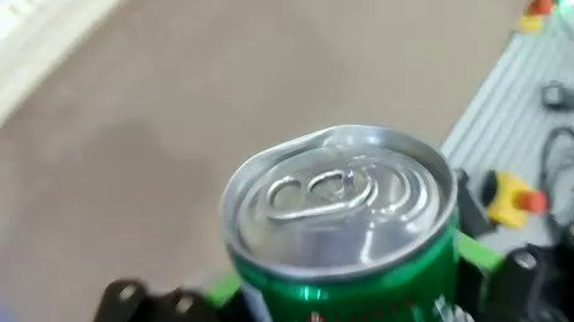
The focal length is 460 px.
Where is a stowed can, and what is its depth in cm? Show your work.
Pixel: (339, 214)
Opposite edges: (235, 263), (456, 229)
Size in pixels = sqrt((456 - 235)**2 + (263 - 229)**2) = 224 px
Actual size ~ 5.2 cm
Distance from the camera = focal length * actual size / size in pixels = 460 * 5.2 / 224 = 10.7 cm
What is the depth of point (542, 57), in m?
0.85
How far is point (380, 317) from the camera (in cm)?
9.7
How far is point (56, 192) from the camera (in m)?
0.33
